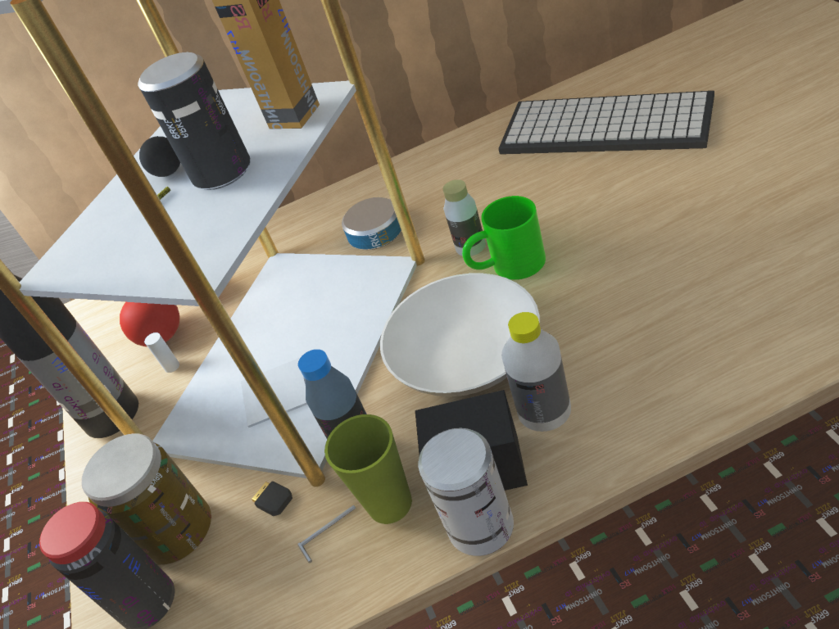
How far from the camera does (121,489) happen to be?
765mm

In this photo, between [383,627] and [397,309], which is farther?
[397,309]

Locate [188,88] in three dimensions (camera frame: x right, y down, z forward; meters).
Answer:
(-0.214, -0.211, 0.742)

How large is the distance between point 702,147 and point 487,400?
553 millimetres

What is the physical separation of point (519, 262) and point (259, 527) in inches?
17.38

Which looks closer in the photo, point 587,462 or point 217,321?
point 217,321

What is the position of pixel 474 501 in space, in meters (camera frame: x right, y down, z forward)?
(0.048, 0.163, 0.696)

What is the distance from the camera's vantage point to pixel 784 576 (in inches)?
57.92

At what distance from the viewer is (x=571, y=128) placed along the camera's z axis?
3.935ft

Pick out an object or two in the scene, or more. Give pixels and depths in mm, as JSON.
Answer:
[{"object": "can", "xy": [371, 223], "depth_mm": 1127}, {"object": "bowl", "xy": [453, 333], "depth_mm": 976}]

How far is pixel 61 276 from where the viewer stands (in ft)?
2.543

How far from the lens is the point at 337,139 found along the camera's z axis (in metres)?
1.359

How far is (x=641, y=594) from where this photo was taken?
4.971 feet

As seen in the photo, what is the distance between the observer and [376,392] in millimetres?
945

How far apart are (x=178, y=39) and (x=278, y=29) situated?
0.434 m

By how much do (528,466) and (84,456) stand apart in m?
0.559

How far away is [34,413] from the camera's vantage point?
2.346 meters

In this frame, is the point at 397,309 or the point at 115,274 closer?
the point at 115,274
